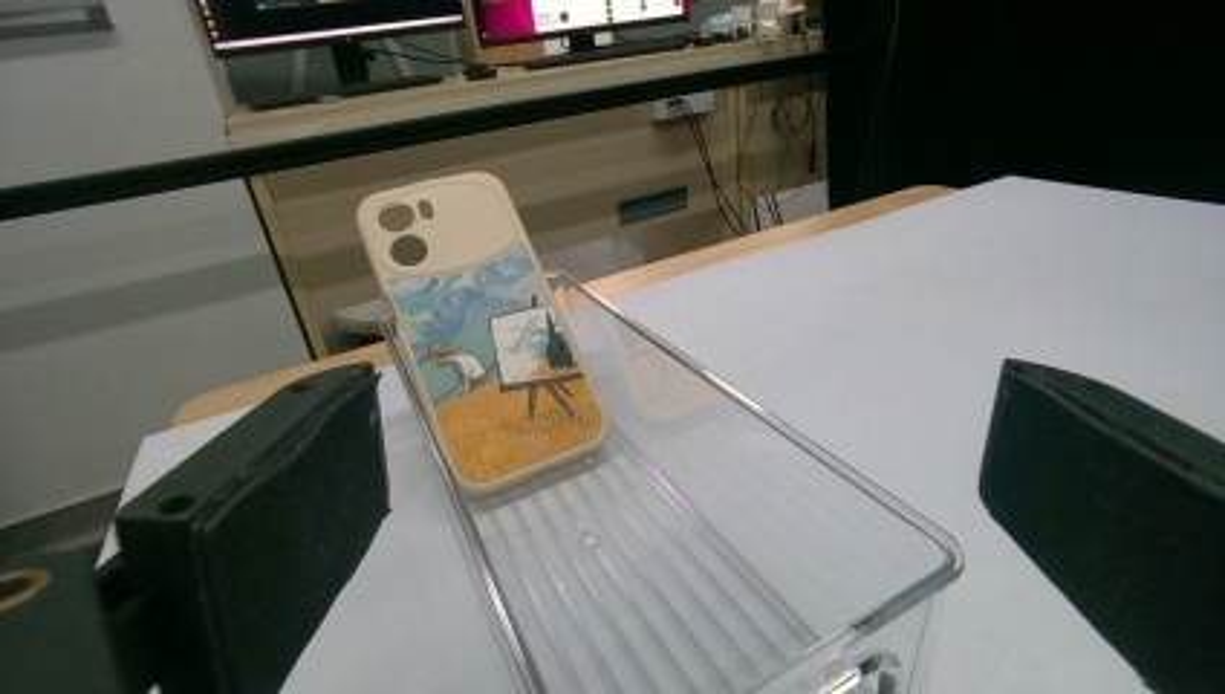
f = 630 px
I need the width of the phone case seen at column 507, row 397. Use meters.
approx. 0.077 m
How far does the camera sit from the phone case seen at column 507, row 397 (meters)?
approx. 0.298 m
